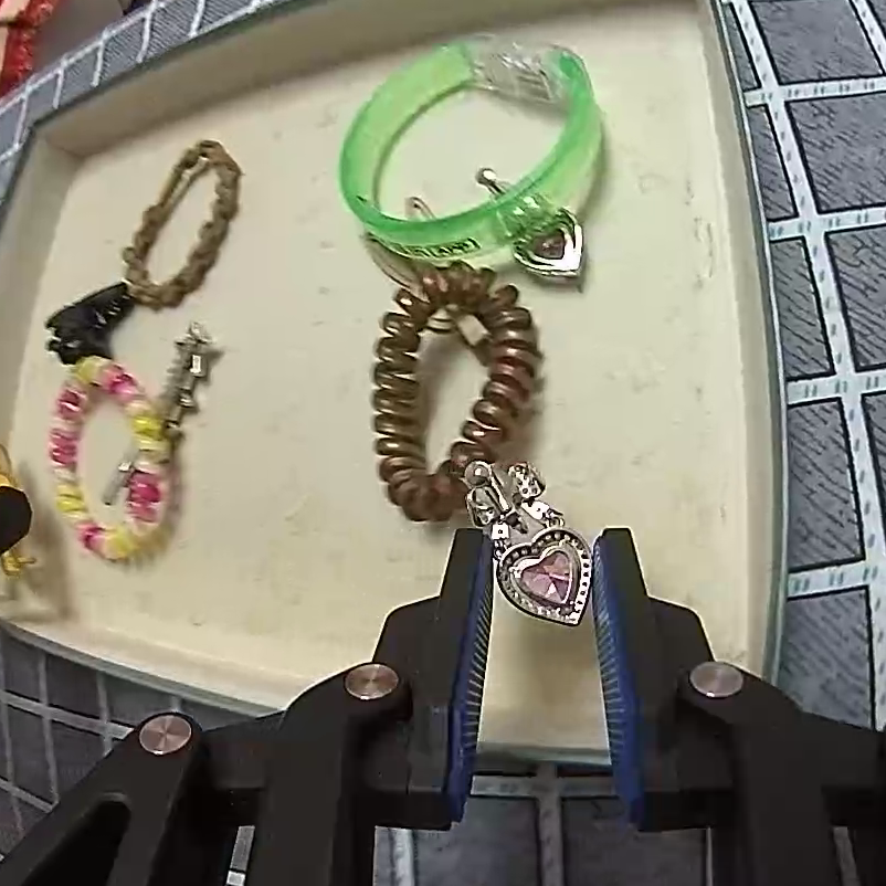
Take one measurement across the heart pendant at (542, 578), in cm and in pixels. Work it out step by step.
True span ≈ 1.7 cm
Opposite edges: (542, 530), (542, 618)
Span in pixels = 618 − 530 = 88 px
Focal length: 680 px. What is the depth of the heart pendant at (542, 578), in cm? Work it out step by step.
Distance from the camera = focal length × true span / span in pixels = 680 × 1.7 / 88 = 13.1 cm
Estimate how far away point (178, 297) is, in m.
0.203
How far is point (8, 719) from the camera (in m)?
0.190
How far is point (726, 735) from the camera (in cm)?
6.7
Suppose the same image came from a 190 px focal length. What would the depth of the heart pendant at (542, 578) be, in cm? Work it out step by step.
Distance from the camera = focal length × true span / span in pixels = 190 × 1.7 / 88 = 3.7 cm
